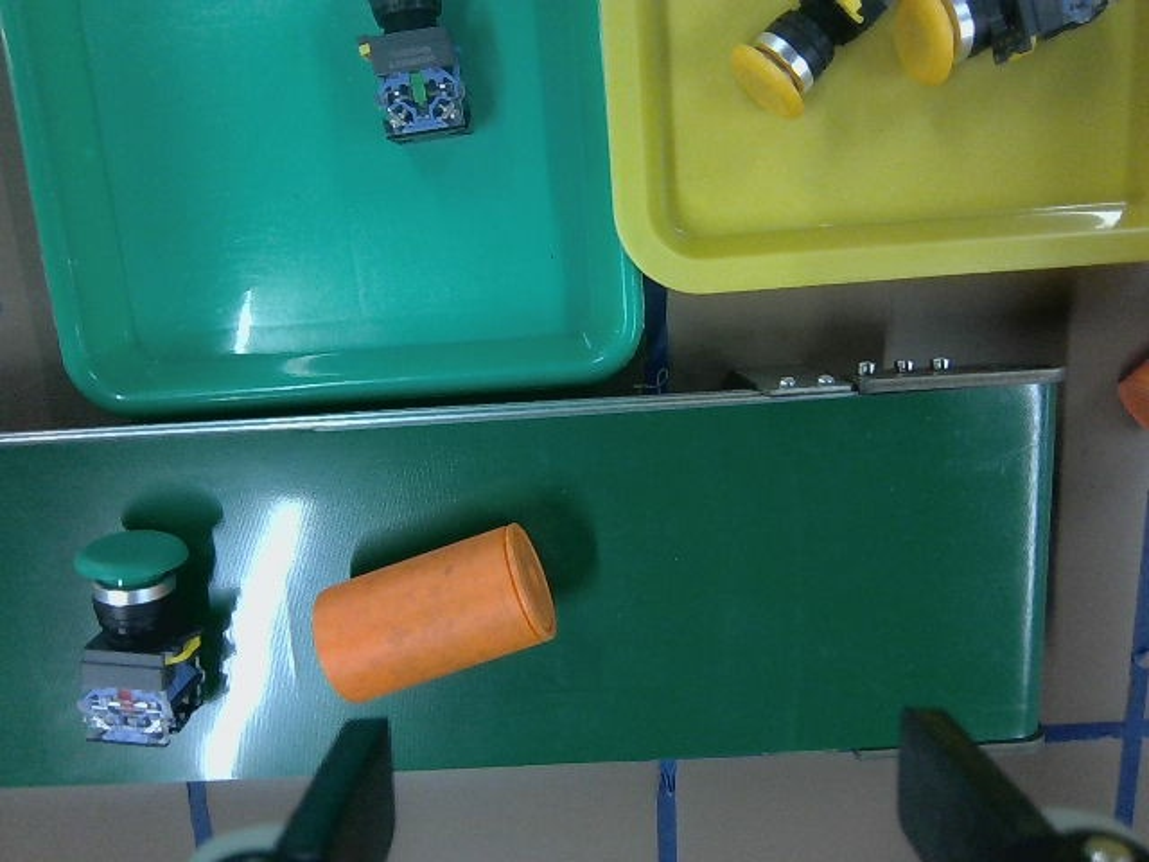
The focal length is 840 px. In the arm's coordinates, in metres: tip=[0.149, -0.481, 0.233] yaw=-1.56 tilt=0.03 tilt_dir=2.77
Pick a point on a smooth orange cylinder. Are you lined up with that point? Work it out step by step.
Smooth orange cylinder: pixel (469, 602)
Spot straight below the gripper: (615, 516)
Offset right in the image ≈ -0.053 m
Offset up in the image ≈ -0.023 m
Image right, in the arm's axes = (cos(yaw), sin(yaw)) = (cos(-1.56), sin(-1.56)) = (0.011, -1.000)
Image up, in the arm's axes = (-sin(yaw), cos(yaw)) = (1.000, 0.011)
Move = offset right × image right + offset up × image up = -0.053 × (0.011, -1.000) + (-0.023) × (1.000, 0.011) = (-0.024, 0.053) m
Target = tip + move = (0.149, -0.481) + (-0.024, 0.053) = (0.125, -0.428) m
Distance to move = √((-0.024)² + 0.053²) = 0.058 m
Lined up (within 0.02 m)? 0.058 ≥ 0.02, so no
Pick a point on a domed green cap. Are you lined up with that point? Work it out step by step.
Domed green cap: pixel (121, 561)
Spot straight below the gripper: (615, 516)
Offset right in the image ≈ -0.189 m
Offset up in the image ≈ -0.011 m
Image right, in the arm's axes = (cos(yaw), sin(yaw)) = (cos(-1.56), sin(-1.56)) = (0.011, -1.000)
Image up, in the arm's axes = (-sin(yaw), cos(yaw)) = (1.000, 0.011)
Move = offset right × image right + offset up × image up = -0.189 × (0.011, -1.000) + (-0.011) × (1.000, 0.011) = (-0.013, 0.189) m
Target = tip + move = (0.149, -0.481) + (-0.013, 0.189) = (0.136, -0.292) m
Distance to move = √((-0.013)² + 0.189²) = 0.189 m
Lined up (within 0.02 m)? 0.189 ≥ 0.02, so no
